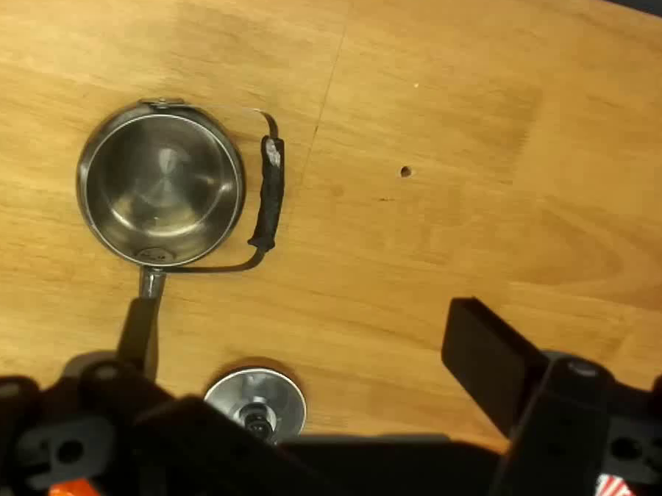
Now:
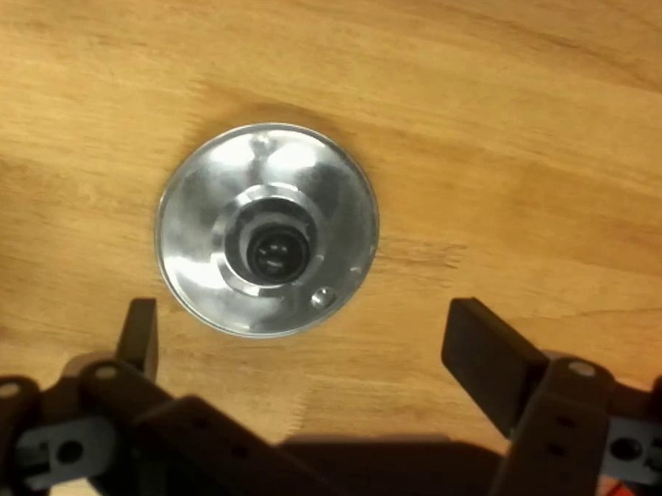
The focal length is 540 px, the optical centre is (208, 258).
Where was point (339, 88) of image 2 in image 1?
[295, 353]
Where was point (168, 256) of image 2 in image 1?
hidden
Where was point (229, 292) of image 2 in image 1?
hidden
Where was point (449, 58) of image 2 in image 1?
[346, 341]
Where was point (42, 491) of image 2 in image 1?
on the gripper
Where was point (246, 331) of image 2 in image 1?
hidden
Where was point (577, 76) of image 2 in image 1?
[407, 349]
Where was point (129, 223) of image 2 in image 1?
hidden
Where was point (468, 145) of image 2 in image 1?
[357, 377]
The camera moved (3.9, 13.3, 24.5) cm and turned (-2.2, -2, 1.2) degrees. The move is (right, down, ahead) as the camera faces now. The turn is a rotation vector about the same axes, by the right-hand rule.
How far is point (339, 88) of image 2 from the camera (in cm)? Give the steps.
Same point in image 1: (295, 353)
Lens distortion: small
Without the rotation = (295, 353) rotated by (2.2, 2, -1.2) degrees = (316, 330)
Shift in y = 330 - 88 = 242 px
Pixels from centre = 330 - 258 = 72 px
Depth = (focal length × move down - pixels from centre × move ahead) / shift = (540 × 13.3 - 72 × 24.5) / 242 = (7182 - 1764) / 242 = 5418 / 242 = 22.4 cm
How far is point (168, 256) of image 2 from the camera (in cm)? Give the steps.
Same point in image 1: hidden, so can't triangulate
Depth by eye ≈ 23.4 cm
